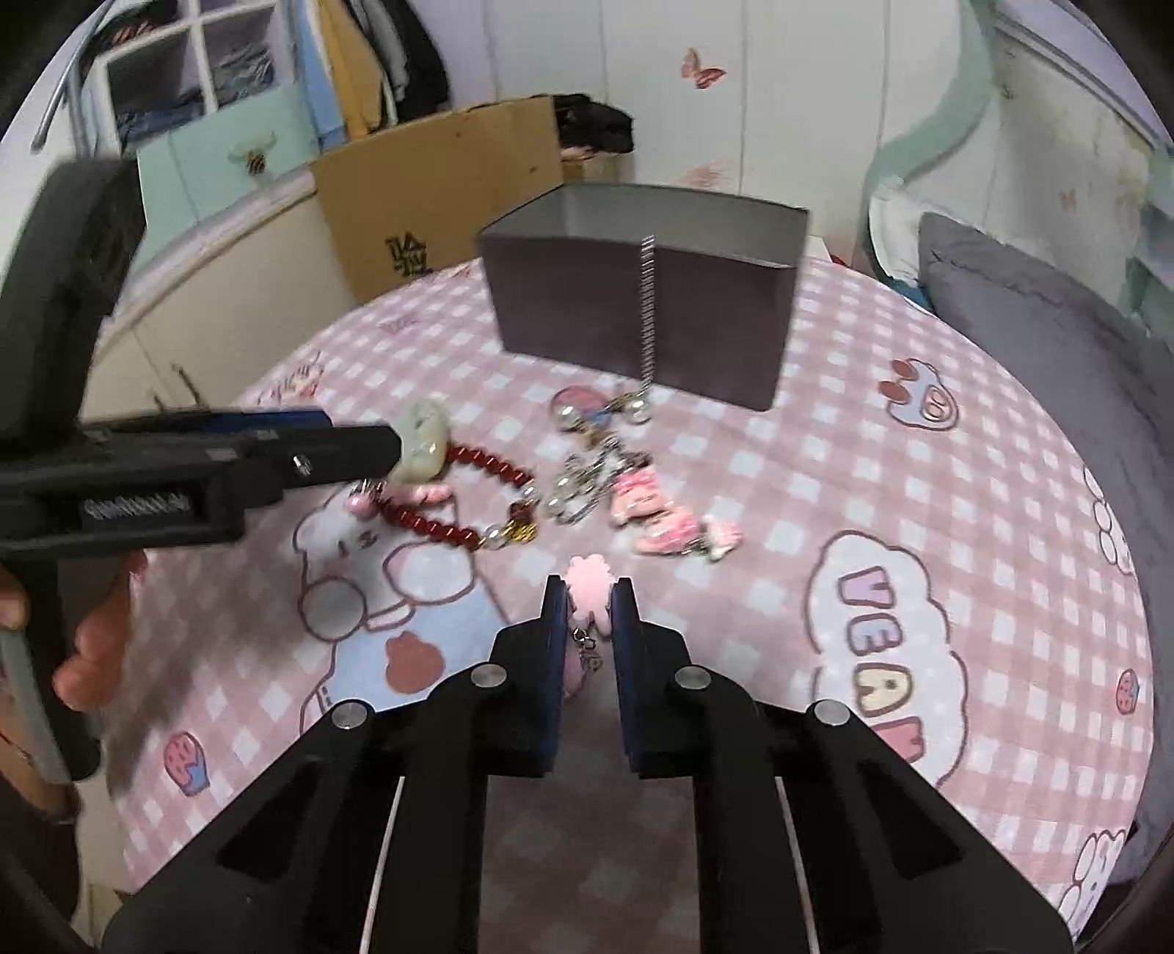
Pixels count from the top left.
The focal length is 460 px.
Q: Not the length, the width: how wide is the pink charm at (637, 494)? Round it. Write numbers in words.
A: Two centimetres.
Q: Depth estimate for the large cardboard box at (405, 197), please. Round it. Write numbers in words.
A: Sixty-eight centimetres.
